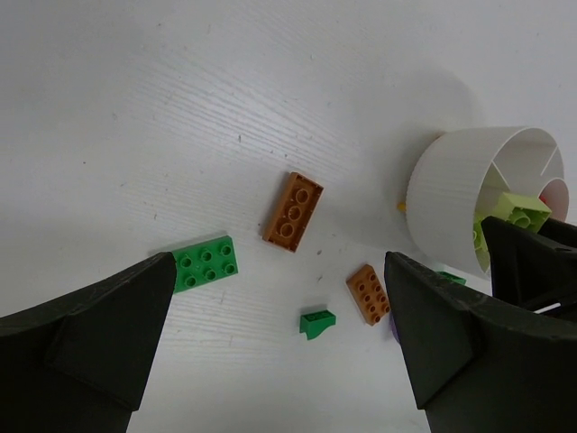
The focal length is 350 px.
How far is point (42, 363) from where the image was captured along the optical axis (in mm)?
73

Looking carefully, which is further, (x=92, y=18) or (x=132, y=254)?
(x=132, y=254)

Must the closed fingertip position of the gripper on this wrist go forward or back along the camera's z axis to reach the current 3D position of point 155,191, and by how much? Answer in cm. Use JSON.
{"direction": "forward", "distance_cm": 10.7}

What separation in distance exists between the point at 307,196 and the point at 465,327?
0.232 m

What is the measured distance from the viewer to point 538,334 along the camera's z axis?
0.199 feet

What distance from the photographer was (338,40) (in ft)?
0.998

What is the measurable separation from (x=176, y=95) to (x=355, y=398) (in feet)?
1.205

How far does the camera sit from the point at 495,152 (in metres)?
0.295

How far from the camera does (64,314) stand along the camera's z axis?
83 millimetres

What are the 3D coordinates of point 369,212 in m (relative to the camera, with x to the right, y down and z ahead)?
(0.080, -0.009, 0.360)

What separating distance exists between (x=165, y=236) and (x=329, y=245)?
0.154 m

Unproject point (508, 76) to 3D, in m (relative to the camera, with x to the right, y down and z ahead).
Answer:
(0.267, -0.178, 0.427)

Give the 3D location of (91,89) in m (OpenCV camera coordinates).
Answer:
(-0.128, -0.085, 0.224)

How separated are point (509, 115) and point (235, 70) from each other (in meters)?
0.366

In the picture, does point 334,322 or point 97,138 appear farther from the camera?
point 334,322

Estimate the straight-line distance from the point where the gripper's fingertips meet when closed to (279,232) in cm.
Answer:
15.2

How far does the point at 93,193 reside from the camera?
23.7cm

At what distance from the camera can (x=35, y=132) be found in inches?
8.45

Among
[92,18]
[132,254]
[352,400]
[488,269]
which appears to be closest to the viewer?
[92,18]

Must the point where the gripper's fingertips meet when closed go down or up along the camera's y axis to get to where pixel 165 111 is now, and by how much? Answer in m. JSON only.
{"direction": "up", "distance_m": 0.094}

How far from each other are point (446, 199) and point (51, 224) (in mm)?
312

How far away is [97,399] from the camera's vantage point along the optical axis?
0.093 meters

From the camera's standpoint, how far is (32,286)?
0.230 meters

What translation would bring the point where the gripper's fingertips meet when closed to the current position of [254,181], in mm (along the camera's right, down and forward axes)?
(-24, -49, 143)

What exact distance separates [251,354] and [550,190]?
312 mm

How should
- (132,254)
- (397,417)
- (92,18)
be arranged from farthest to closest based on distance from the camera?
(397,417)
(132,254)
(92,18)

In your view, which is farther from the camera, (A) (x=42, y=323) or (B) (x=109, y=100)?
(B) (x=109, y=100)
